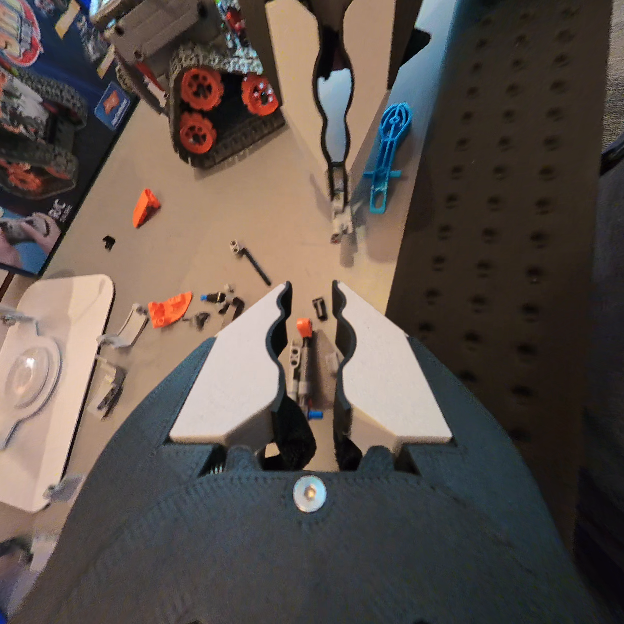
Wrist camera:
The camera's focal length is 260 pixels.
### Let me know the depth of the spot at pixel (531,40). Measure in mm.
179 millimetres.

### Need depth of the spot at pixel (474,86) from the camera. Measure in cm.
It's about 18.4 centimetres away.

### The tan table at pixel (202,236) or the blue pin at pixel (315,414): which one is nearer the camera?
Looks like the blue pin.

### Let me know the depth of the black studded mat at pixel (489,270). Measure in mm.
It's 149 millimetres away.

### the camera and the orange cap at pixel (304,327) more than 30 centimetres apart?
Nope

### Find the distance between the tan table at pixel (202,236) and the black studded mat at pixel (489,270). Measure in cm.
Looks like 24.5 centimetres.

